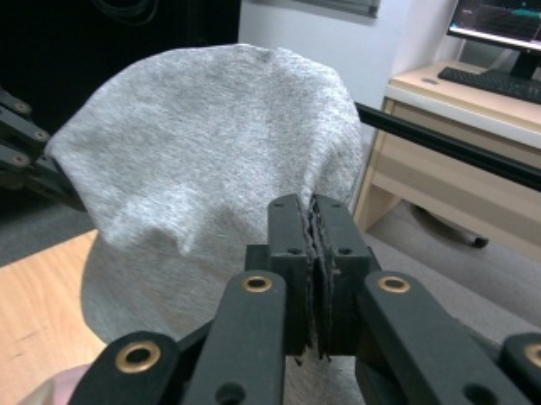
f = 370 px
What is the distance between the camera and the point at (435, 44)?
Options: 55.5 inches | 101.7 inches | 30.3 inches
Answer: 55.5 inches
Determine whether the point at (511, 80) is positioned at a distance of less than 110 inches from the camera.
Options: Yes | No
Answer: Yes
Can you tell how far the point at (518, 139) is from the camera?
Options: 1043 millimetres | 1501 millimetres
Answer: 1043 millimetres
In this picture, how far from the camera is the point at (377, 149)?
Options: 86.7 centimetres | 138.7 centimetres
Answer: 138.7 centimetres
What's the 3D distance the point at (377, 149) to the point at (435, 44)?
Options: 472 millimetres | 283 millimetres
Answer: 472 millimetres
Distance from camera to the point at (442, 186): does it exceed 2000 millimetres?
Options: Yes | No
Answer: No
